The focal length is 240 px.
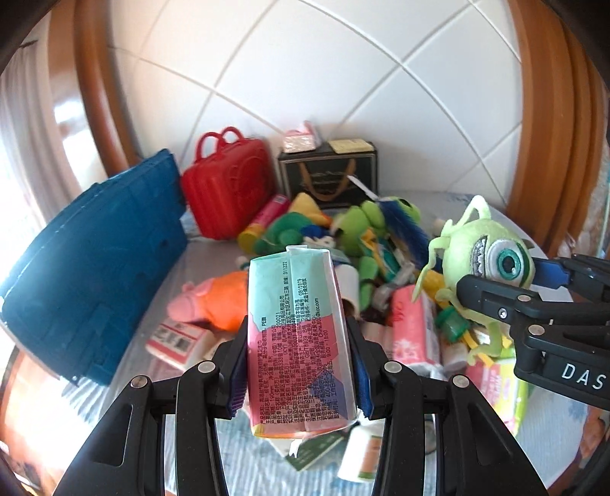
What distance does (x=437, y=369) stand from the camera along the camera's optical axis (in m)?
0.229

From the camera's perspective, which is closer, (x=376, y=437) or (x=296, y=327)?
(x=296, y=327)

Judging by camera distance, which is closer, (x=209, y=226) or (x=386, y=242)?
(x=386, y=242)

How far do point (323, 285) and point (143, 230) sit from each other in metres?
0.490

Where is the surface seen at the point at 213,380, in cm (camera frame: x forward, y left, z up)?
(7.0, 3.1, -4.2)

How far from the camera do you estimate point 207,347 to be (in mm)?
360

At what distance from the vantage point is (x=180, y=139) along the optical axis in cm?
72.3

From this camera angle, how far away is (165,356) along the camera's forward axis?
329 mm

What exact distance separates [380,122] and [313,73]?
254 millimetres

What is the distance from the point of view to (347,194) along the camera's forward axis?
641 millimetres

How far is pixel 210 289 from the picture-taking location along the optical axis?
37.7 cm

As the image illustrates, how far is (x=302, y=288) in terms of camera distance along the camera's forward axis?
0.102 m

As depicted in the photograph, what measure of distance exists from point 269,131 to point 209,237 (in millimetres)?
393

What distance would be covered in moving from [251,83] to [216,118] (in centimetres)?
17.4

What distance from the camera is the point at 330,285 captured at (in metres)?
0.102

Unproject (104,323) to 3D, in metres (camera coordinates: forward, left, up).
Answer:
(0.313, 0.370, -0.118)

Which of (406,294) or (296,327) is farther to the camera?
(406,294)
